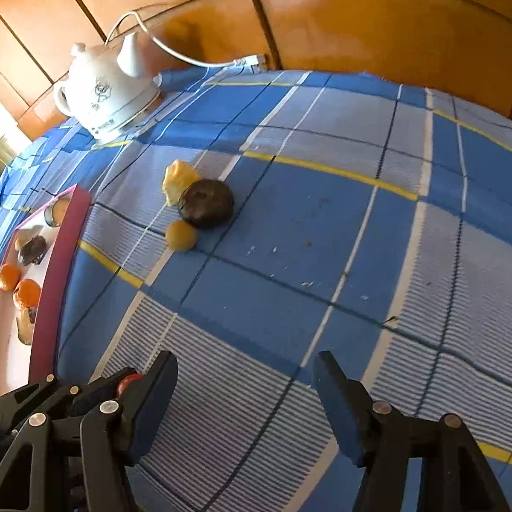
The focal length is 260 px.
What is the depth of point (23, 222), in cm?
29.6
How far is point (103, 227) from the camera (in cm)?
22.9
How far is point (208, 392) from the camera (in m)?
0.155
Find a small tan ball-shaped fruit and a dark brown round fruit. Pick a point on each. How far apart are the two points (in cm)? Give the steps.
Small tan ball-shaped fruit: pixel (180, 235), depth ≈ 19.1 cm
Dark brown round fruit: pixel (206, 205), depth ≈ 19.1 cm
Gap in the image plane ≈ 3.0 cm
Depth gap = 19.1 - 19.1 = 0.0 cm
Straight-line distance = sqrt(gap in the image plane^2 + depth gap^2) = sqrt(3.0^2 + 0.0^2) = 3.0 cm
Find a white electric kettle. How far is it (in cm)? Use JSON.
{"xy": [109, 87], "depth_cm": 27.4}
